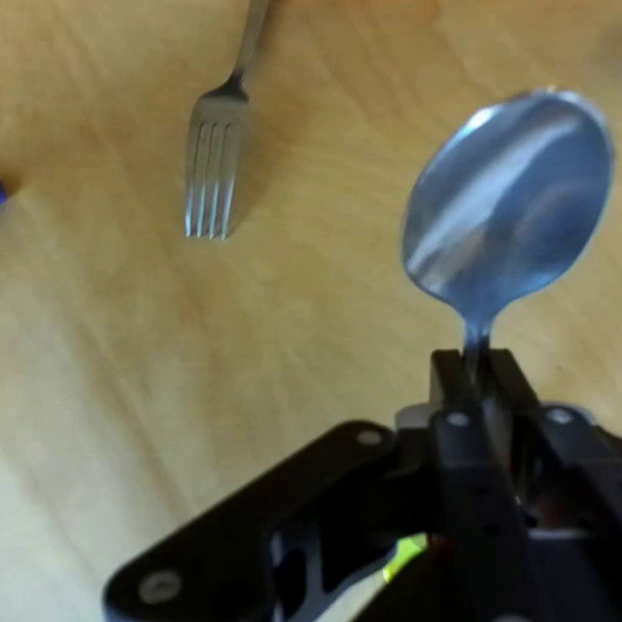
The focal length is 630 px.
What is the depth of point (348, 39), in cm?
34.2
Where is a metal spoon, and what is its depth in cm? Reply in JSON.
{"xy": [508, 194], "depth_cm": 13.9}
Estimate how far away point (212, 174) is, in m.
0.310
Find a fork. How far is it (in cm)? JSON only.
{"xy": [215, 156], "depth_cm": 31.0}
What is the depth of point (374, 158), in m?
0.317
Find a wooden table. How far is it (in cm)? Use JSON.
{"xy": [107, 345], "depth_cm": 30.4}
